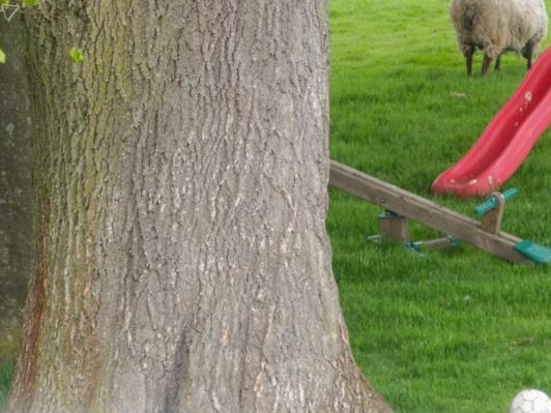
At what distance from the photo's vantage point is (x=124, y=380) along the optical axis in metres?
8.82

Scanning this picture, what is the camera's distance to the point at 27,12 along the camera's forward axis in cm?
901

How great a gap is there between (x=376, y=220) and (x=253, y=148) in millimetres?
8557

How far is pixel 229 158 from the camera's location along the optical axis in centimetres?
879

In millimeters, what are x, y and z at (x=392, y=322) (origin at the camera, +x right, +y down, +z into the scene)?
(584, 581, 13611)

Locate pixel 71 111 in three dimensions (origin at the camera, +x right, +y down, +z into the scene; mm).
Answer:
(-671, -315, 8978)

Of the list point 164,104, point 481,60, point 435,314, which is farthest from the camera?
point 481,60

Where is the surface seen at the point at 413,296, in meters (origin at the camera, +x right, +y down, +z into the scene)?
(0.74, 0.48, 14.45)

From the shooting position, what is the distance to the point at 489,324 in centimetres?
1350

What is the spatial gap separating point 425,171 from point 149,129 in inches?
410

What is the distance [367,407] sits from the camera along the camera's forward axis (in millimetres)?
9471

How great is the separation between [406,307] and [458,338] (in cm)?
96

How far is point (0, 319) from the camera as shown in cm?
1317

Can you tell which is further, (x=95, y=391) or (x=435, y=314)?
(x=435, y=314)

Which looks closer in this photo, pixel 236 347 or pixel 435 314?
pixel 236 347

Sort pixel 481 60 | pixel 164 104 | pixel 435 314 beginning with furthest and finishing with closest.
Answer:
1. pixel 481 60
2. pixel 435 314
3. pixel 164 104

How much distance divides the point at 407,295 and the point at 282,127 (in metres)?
5.65

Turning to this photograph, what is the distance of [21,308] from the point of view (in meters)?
13.1

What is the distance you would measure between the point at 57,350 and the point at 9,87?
432cm

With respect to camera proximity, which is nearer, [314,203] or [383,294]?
[314,203]

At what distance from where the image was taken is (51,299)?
915cm

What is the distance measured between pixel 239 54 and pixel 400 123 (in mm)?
12955

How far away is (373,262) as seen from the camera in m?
15.6
